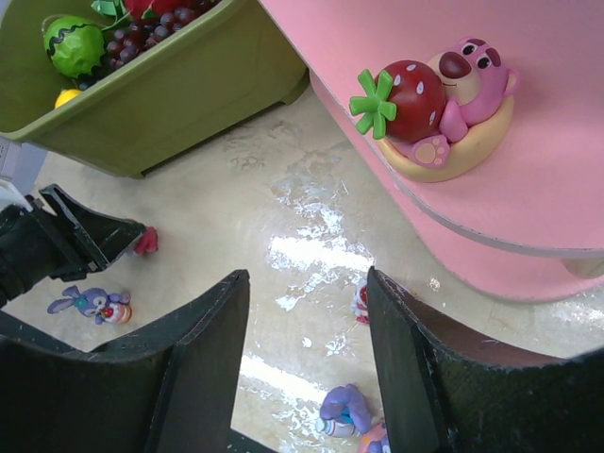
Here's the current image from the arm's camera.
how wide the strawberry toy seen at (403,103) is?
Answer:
3.1 cm.
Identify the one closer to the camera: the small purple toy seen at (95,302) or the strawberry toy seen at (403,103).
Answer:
The strawberry toy.
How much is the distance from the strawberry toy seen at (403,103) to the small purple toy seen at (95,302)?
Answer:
44.8 cm.
